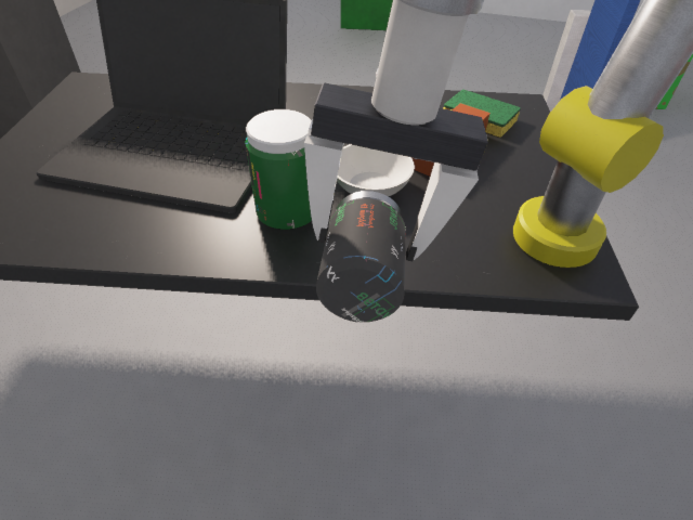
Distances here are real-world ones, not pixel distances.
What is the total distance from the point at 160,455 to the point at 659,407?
1.190 m

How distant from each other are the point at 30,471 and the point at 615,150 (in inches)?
49.24

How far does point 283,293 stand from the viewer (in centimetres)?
58.9

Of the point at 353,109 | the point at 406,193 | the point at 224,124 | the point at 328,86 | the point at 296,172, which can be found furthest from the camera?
the point at 224,124

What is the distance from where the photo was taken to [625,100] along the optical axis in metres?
0.477

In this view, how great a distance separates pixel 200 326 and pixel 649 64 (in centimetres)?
117.4

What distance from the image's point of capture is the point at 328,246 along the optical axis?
43.2cm

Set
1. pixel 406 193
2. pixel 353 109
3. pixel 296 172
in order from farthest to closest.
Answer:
pixel 406 193, pixel 296 172, pixel 353 109

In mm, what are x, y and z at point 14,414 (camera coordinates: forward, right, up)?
(1147, -785, -365)

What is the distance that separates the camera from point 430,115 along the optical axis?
0.346 meters

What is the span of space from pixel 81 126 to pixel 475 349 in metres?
1.037

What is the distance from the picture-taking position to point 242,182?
695 mm

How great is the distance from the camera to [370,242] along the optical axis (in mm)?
413

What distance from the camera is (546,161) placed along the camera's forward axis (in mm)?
765

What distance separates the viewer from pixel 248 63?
2.472ft

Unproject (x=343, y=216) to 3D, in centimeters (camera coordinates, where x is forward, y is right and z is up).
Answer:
(45.1, -0.3, 4.1)

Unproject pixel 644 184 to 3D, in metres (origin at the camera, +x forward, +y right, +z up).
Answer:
(1.831, 1.127, 0.284)

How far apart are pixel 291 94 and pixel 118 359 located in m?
0.826

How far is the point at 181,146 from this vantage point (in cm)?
75.6

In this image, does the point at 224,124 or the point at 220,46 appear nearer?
the point at 220,46

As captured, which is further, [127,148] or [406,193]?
[127,148]

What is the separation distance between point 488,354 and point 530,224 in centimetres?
75.7

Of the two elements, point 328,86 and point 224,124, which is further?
point 224,124
